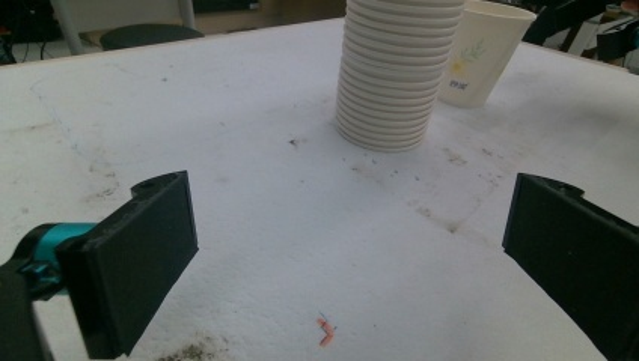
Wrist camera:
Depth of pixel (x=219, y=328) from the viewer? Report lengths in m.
Approximately 0.126 meters.

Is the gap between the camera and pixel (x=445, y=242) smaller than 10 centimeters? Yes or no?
No.

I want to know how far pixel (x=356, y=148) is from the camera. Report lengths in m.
Around 0.237 meters.

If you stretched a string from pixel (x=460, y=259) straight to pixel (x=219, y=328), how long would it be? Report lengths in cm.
The distance is about 11.7 centimeters.

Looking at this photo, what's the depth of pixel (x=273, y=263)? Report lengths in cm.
Around 15.2 centimeters.

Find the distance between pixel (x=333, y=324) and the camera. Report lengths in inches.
Pixel (x=333, y=324) sits about 5.2 inches away.

